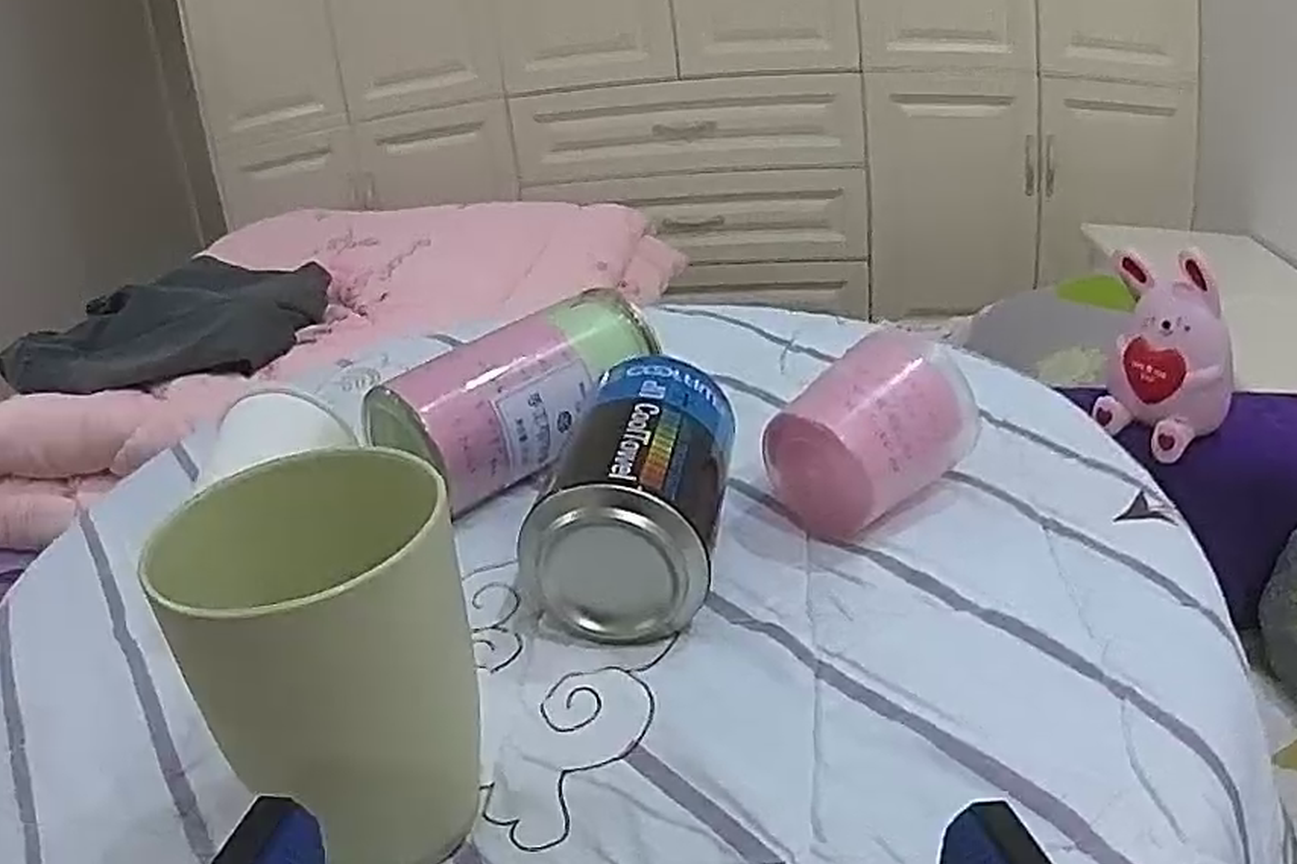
**Estimate the camera's range to the pink cup at x=884, y=422.
[A] 25 inches
[B] 7 inches
[C] 13 inches**
[C] 13 inches

**Depth of the pink-green can from the viewer?
[A] 15 inches
[B] 24 inches**
[A] 15 inches

**How much jaw opening does the pink cup at x=884, y=422 require, in inches? A rough figure will do.**
2 inches.

**What is the depth value of the pale green cup at x=310, y=627?
[A] 27 inches
[B] 53 inches
[C] 7 inches
[D] 14 inches**
[C] 7 inches

